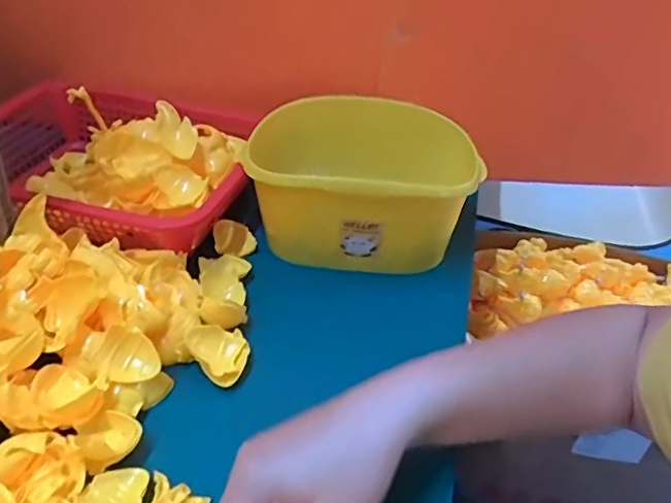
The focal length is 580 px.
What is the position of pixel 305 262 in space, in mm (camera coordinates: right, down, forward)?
(-28, 10, 550)

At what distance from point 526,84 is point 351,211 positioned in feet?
0.61

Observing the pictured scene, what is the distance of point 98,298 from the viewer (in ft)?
1.30

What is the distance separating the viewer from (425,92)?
594mm

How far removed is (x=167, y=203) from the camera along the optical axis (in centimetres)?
49.6

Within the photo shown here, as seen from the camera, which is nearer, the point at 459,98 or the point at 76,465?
the point at 76,465

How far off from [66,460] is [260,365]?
0.497 ft

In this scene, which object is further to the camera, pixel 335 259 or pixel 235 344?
pixel 335 259

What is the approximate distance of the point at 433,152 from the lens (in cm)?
56.9

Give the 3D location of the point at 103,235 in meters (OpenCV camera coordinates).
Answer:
(-0.211, -0.015, 0.529)

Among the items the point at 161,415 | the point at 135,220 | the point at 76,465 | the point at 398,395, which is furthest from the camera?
the point at 135,220

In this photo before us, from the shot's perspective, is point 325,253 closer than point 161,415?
No

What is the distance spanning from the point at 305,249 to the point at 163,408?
0.627 feet

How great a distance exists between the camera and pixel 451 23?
0.46 m

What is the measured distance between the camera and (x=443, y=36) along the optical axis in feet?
1.61

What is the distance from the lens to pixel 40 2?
0.62m

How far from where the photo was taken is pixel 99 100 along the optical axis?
2.120 ft

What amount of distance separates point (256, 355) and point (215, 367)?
0.04m

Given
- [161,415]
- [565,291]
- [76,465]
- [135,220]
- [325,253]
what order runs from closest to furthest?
[76,465] < [161,415] < [135,220] < [325,253] < [565,291]

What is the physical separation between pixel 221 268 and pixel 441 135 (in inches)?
9.51

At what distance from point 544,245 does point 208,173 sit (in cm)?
71.6

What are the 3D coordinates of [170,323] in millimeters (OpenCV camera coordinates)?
(-121, 53, 426)

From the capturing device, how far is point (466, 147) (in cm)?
55.3
